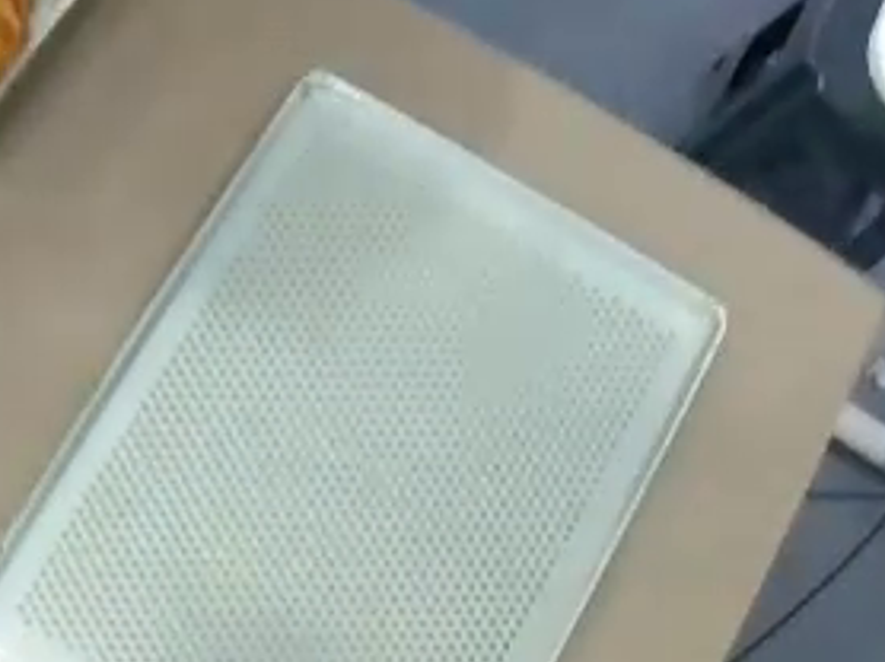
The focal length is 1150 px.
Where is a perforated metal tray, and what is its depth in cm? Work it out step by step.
Location: (300, 568)
Opposite edges: (128, 350), (578, 615)
Apparent size = sqrt((578 - 128)^2 + (615 - 350)^2) = 522 px
True size: about 30.6 cm
Depth = focal length * true size / apparent size = 1150 * 30.6 / 522 = 67.4 cm
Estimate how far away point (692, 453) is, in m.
0.689
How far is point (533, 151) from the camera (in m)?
0.711
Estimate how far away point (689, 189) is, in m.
0.718
